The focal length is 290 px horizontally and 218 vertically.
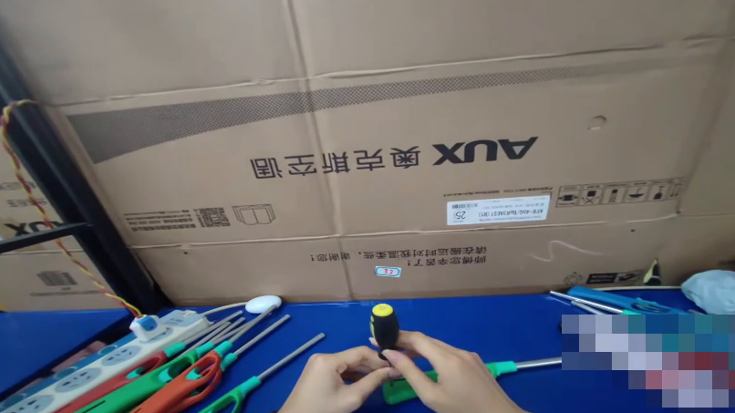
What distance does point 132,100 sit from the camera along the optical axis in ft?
1.418

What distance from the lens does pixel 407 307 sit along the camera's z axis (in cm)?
51.7

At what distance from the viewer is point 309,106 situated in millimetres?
407

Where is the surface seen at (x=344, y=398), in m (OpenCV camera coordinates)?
(-0.021, 0.225, 0.227)

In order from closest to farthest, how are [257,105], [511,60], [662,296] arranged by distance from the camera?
1. [511,60]
2. [257,105]
3. [662,296]

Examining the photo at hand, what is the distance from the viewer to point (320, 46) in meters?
0.386

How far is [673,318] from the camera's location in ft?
1.252

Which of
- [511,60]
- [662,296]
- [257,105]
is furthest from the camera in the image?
[662,296]

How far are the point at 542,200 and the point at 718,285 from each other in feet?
1.056

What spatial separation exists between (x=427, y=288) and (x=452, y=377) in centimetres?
28.6

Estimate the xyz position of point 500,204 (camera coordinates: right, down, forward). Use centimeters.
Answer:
(19.4, -0.2, 42.1)

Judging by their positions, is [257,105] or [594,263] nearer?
[257,105]

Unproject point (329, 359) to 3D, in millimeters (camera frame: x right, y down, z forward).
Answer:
(-37, 191, 250)

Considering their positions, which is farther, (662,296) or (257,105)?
(662,296)

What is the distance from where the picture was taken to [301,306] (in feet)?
1.619

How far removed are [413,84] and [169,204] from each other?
0.416m

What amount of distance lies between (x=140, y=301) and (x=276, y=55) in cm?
56.3

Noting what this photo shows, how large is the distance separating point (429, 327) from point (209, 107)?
58.8 centimetres

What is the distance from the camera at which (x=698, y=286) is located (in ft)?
1.366

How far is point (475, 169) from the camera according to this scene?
40.7cm

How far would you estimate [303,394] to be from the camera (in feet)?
0.763

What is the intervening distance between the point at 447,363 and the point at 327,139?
0.369 metres
